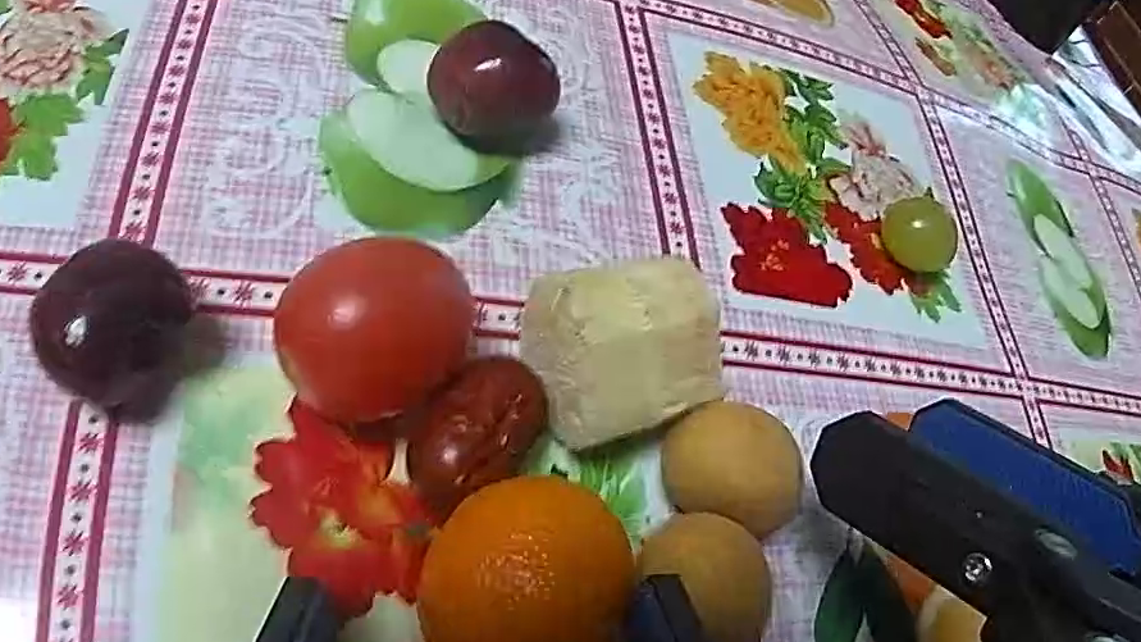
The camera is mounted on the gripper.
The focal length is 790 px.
Which sits closer to the frame's left border: the red tomato seen at (373, 323) or the pale fruit chunk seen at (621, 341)? The red tomato.
If the gripper were directly over the pale fruit chunk but should be over the red tomato seen at (373, 323), which way should it shift to correct the error, right or left? Left.
